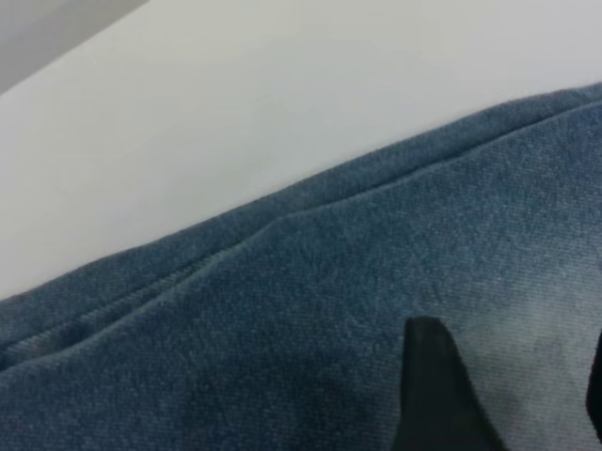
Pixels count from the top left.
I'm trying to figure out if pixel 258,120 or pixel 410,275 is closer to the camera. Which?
pixel 410,275
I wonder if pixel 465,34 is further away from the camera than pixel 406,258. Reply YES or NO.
YES
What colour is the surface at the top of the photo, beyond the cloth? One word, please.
White
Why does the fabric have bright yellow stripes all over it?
It has no yellow stripes; it's plain dark blue.
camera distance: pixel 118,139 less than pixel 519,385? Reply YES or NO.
NO
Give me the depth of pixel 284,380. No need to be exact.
15 centimeters
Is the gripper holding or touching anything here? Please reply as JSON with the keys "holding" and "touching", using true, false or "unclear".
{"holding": false, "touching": "unclear"}
